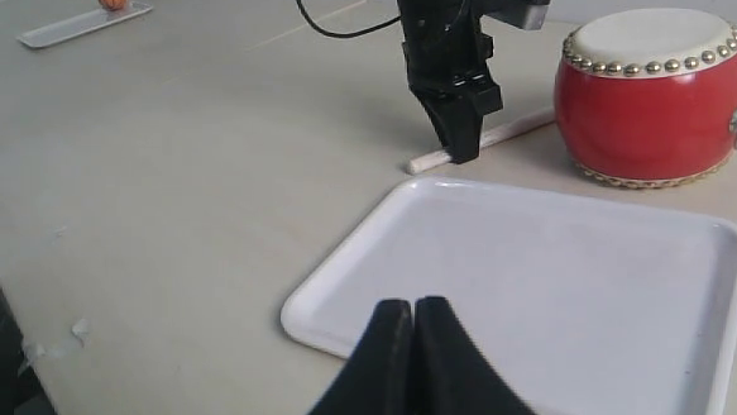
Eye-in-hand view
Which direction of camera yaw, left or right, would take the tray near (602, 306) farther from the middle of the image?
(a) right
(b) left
(b) left
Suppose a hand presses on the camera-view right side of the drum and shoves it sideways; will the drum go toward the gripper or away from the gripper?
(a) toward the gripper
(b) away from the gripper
(a) toward the gripper
